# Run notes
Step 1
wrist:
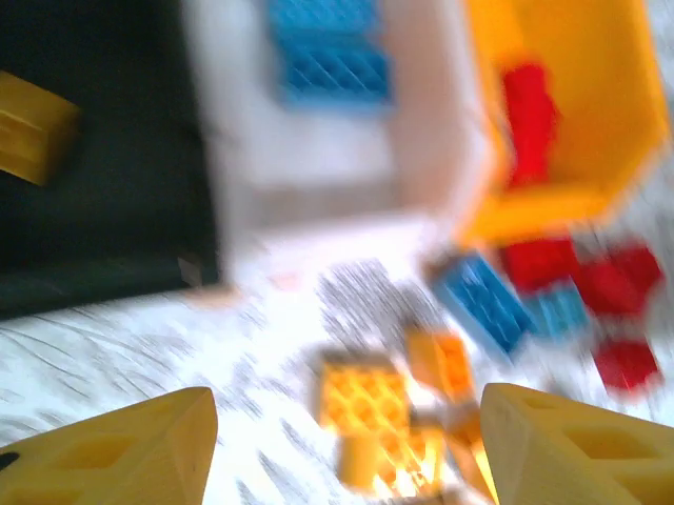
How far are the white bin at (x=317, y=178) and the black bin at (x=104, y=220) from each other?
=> Approximately 0.114 m
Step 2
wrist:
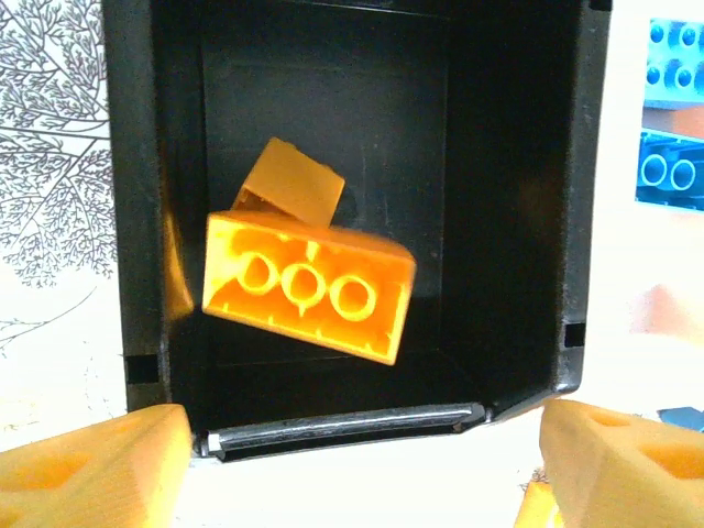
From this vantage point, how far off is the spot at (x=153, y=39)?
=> Approximately 0.092 m
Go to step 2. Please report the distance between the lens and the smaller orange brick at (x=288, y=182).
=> Approximately 0.151 m
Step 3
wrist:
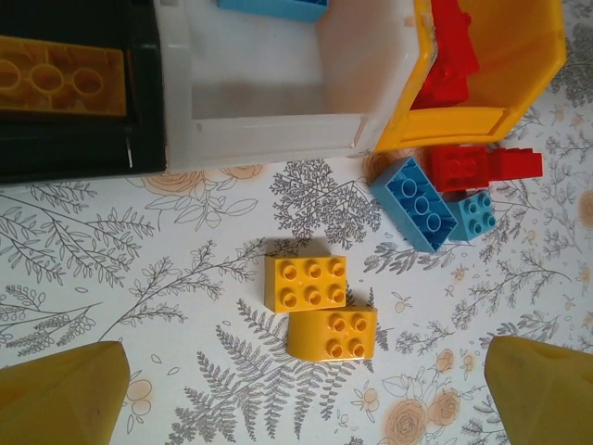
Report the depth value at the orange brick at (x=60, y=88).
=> Approximately 0.163 m
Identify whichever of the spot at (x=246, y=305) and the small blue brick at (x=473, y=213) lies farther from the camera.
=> The small blue brick at (x=473, y=213)
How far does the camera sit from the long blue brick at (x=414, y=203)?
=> Approximately 0.246 m
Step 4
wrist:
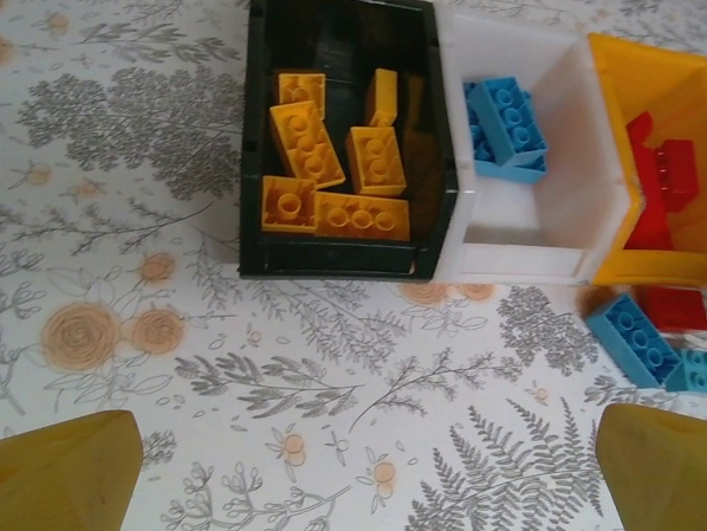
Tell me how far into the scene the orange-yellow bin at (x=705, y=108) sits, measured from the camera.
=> Approximately 0.355 m
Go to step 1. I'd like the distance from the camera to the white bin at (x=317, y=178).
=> Approximately 0.240 m
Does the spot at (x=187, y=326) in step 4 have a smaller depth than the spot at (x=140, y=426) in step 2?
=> No
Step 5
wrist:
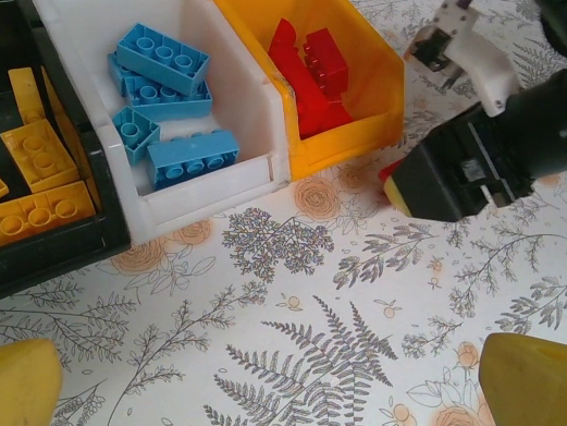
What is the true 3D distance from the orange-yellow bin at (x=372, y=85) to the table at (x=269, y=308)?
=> Approximately 0.206 m
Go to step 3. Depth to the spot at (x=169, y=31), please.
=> Approximately 0.129 m
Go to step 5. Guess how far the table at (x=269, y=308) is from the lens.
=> Approximately 0.294 m
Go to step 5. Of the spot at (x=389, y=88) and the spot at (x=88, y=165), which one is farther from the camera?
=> The spot at (x=389, y=88)
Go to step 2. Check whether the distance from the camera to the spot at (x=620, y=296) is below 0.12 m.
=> No
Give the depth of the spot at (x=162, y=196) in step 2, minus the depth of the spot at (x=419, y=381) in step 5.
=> -0.205 m
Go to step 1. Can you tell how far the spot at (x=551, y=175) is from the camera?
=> Approximately 0.293 m
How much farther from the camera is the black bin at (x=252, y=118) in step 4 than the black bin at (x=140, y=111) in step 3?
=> 0.097 m
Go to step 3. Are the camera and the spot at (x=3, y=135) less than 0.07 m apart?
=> No
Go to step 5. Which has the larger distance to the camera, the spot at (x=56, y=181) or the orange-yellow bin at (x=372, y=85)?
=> The orange-yellow bin at (x=372, y=85)
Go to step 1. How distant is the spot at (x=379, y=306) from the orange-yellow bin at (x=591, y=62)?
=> Approximately 0.200 m
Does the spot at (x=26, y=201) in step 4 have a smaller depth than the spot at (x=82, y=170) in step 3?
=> No
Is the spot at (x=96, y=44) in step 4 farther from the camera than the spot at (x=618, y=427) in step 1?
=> Yes
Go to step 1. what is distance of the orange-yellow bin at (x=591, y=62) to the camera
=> Approximately 0.251 m
